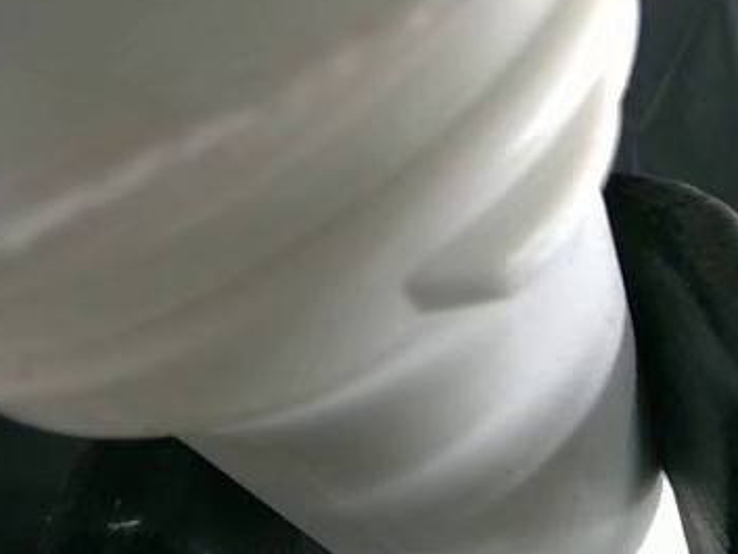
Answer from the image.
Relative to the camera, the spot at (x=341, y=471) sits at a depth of 6.2 cm.
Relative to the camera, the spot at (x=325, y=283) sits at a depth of 6.6 cm.
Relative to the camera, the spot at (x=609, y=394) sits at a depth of 6.7 cm.
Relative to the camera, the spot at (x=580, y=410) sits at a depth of 6.5 cm.
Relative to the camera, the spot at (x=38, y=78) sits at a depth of 5.4 cm.
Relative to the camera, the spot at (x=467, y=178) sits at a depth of 6.4 cm.
